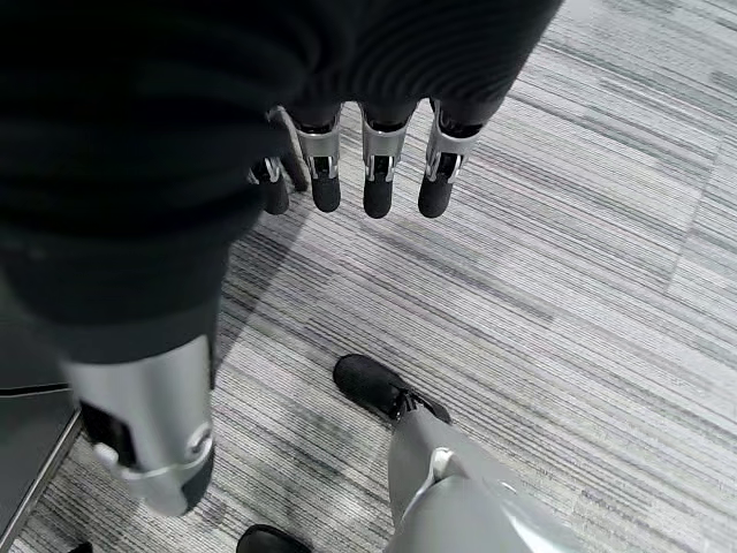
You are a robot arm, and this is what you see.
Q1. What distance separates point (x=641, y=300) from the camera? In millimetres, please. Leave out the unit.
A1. 567

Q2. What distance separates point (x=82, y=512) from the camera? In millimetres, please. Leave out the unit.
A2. 541

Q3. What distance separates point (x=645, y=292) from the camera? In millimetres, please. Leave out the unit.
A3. 568

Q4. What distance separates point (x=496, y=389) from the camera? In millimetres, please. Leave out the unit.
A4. 554

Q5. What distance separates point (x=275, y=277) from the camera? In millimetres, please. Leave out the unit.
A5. 611

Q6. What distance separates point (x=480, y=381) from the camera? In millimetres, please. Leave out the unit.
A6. 558

